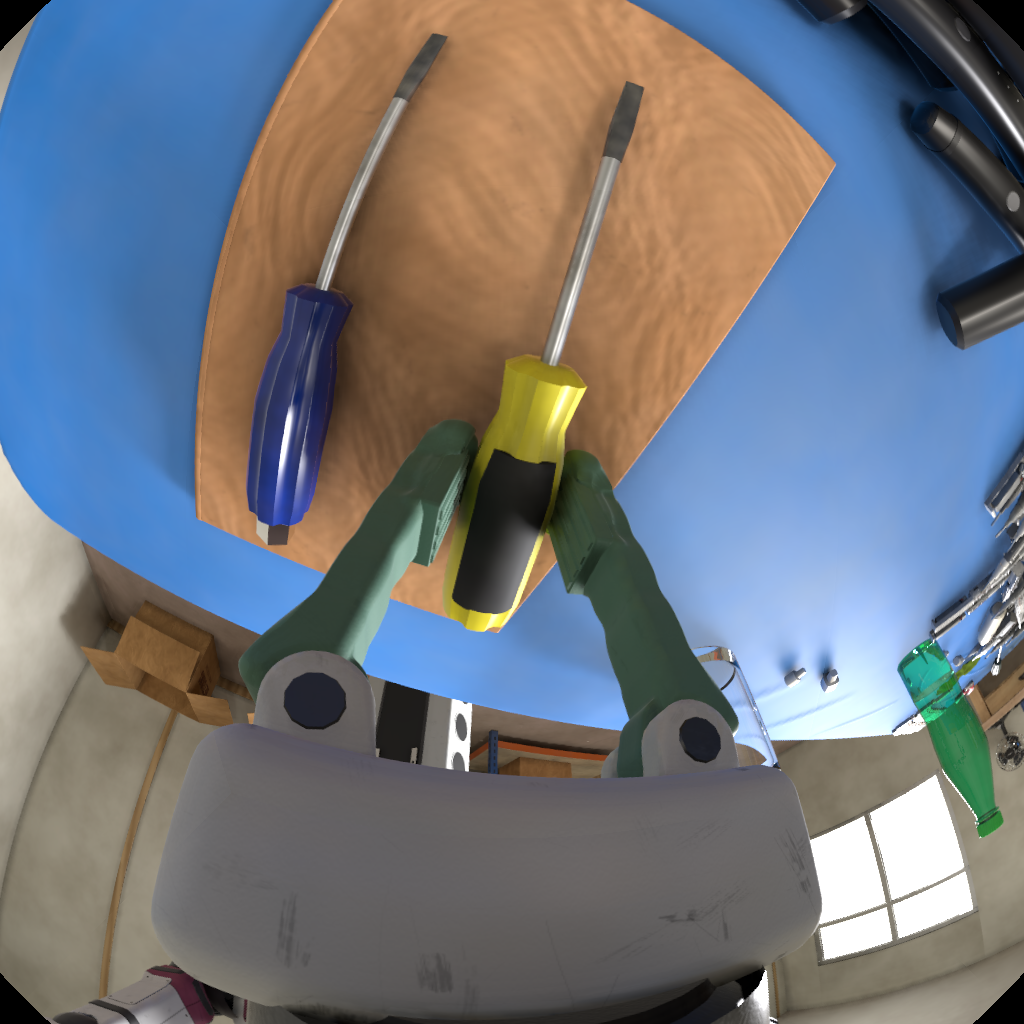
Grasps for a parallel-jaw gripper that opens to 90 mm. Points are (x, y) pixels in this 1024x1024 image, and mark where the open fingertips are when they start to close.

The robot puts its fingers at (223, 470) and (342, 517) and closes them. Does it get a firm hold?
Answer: No

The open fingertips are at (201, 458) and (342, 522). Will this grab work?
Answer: No

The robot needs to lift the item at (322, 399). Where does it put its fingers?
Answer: [[242, 345], [384, 405]]

